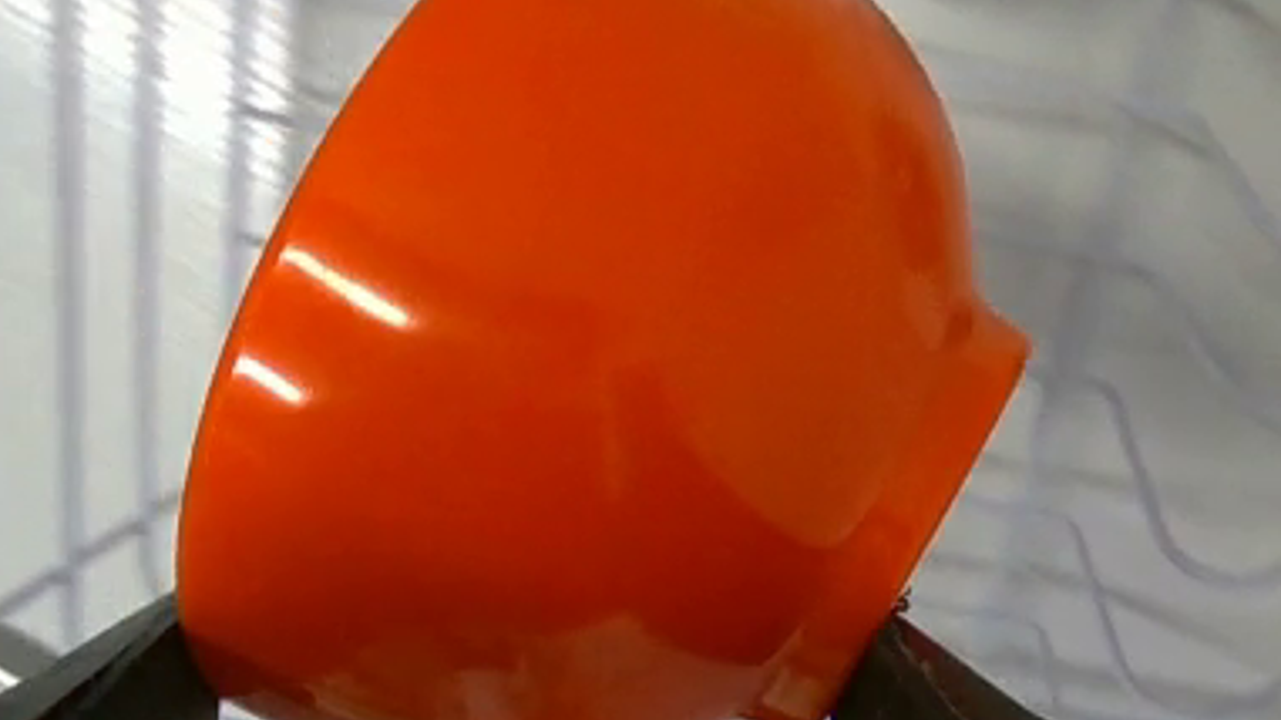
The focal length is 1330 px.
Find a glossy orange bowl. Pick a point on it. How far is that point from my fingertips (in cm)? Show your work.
Where the fingertips would meet: pixel (520, 625), depth ~ 14.9 cm
Glossy orange bowl: pixel (620, 368), depth ~ 11.0 cm
Forward = object depth - fingertip depth = 11.0 - 14.9 = -3.9 cm
Right of the fingertips ~ 1.0 cm
Down from the fingertips ~ -2.6 cm
Distance = sqrt(forward**2 + right**2 + down**2) = sqrt((-3.9)**2 + 1.0**2 + (-2.6)**2) = 4.8 cm
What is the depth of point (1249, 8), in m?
0.275
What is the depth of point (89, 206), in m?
0.335
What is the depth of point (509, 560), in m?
0.113
